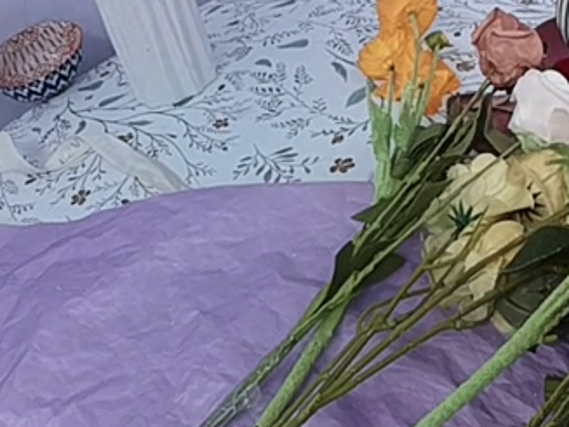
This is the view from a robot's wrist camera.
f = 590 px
Question: For this image, determine the depth of the small red-patterned bowl at (x=35, y=56). Answer in cm.
Answer: Measured from the camera, the small red-patterned bowl at (x=35, y=56) is 64.7 cm away.

Question: the depth at point (x=86, y=23), in cm?
Answer: Point (x=86, y=23) sits 69.0 cm from the camera.

Question: In this picture, how far from the camera is point (x=16, y=349), in cm?
Answer: In camera coordinates, point (x=16, y=349) has a depth of 33.1 cm.

